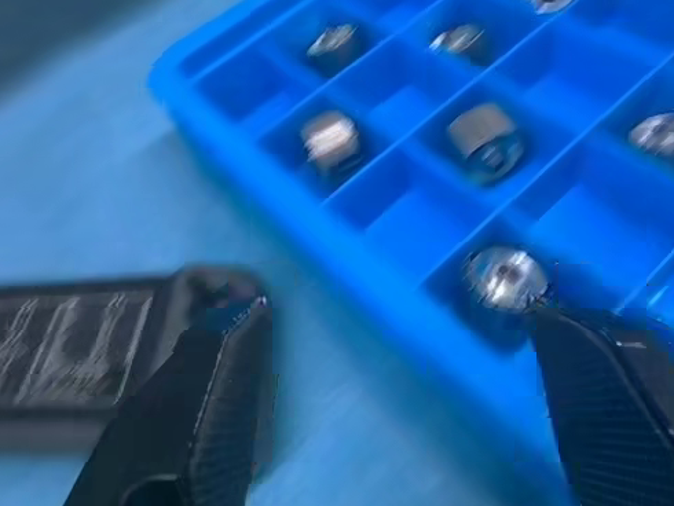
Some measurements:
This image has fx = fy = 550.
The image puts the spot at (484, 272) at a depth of 7.7 inches.
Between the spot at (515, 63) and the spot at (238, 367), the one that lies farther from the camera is the spot at (515, 63).
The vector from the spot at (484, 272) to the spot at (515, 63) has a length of 4.5 inches.
